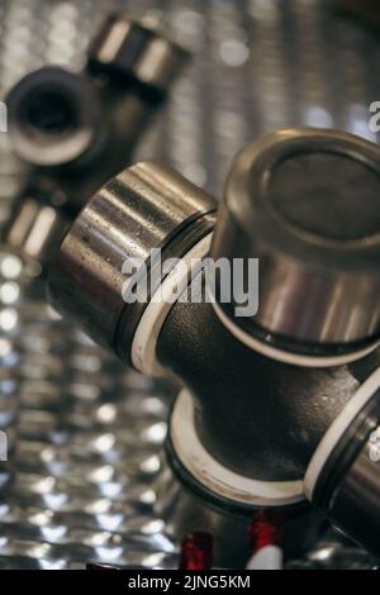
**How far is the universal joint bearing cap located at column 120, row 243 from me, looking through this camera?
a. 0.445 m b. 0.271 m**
b. 0.271 m

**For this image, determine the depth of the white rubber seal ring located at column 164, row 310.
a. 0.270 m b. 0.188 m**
a. 0.270 m

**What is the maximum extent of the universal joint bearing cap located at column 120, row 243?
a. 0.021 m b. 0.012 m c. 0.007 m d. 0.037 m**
d. 0.037 m

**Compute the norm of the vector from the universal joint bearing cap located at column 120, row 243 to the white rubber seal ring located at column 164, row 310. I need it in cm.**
1.7 cm

